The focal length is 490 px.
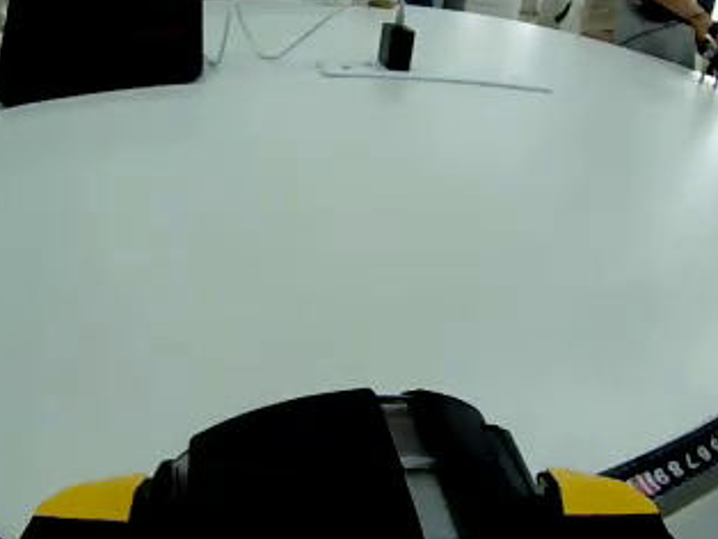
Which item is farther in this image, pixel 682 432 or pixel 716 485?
pixel 682 432

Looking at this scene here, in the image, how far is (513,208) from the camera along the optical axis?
32.4 centimetres

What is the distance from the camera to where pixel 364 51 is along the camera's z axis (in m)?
0.62

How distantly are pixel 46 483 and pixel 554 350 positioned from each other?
0.23m

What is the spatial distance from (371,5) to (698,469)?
1.03 meters

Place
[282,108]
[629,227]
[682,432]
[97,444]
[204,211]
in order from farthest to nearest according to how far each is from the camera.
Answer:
[282,108] > [629,227] > [204,211] > [682,432] > [97,444]

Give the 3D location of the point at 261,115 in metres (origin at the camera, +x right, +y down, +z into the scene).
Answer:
(-0.086, -0.135, 0.404)

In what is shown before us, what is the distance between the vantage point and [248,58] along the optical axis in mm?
551

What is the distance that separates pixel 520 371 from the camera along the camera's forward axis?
0.695 ft

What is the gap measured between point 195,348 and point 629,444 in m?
0.20

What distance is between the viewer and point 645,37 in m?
1.26

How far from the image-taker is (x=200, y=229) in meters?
0.27

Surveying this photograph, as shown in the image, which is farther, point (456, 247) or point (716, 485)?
point (456, 247)

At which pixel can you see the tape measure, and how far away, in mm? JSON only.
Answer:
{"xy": [337, 535], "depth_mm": 68}

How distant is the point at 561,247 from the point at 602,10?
4.778 ft

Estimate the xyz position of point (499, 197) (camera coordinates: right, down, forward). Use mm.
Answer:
(101, -51, 335)

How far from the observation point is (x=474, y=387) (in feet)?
0.67

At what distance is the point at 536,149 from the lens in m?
0.42
